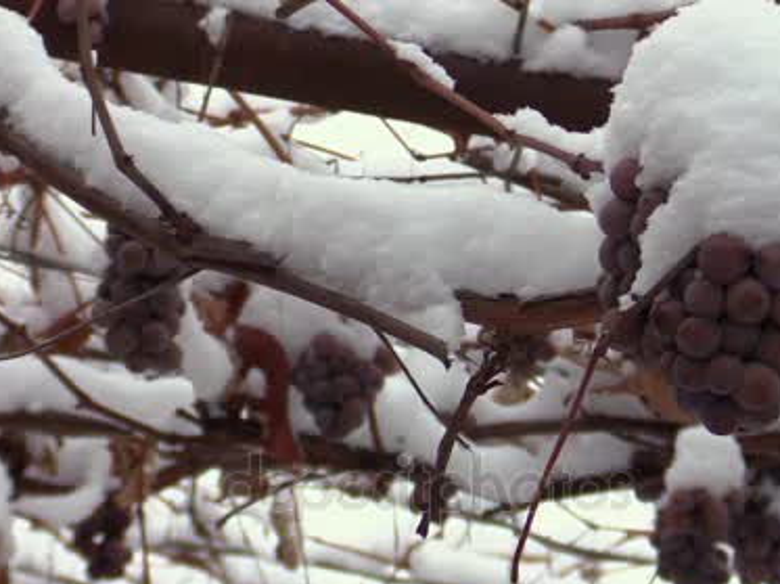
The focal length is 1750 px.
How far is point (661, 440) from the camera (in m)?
1.249
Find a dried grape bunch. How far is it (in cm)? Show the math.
Pixel: (732, 331)
Endpoints: (705, 425), (760, 248)
Span in pixels = √((760 − 705)² + (425 − 248)²) = 185 px
Physical span ≈ 6.5 cm
Depth = focal length × physical span ÷ span in pixels = 1750 × 6.5 ÷ 185 = 61.5 cm
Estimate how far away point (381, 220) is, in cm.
70.8
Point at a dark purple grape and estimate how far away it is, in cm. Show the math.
Pixel: (145, 312)
Endpoints: (130, 237), (151, 371)
Span in pixels = √((151 − 130)² + (371 − 237)²) = 136 px
Physical span ≈ 8.0 cm
Depth = focal length × physical span ÷ span in pixels = 1750 × 8.0 ÷ 136 = 102.9 cm
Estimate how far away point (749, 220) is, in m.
0.617
